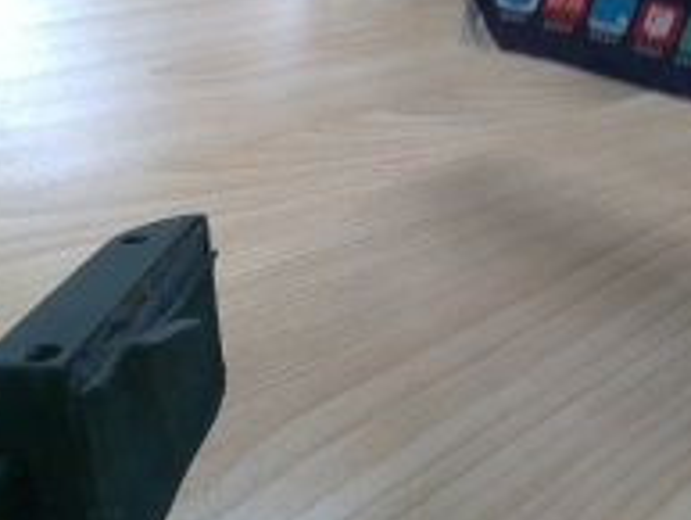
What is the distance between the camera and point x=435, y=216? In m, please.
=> 0.267 m
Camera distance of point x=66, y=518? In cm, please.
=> 7.6 cm
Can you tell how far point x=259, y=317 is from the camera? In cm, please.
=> 22.6 cm
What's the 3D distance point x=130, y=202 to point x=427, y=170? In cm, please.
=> 10.3 cm
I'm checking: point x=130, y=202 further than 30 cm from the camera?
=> no
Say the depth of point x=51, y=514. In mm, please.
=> 76 mm
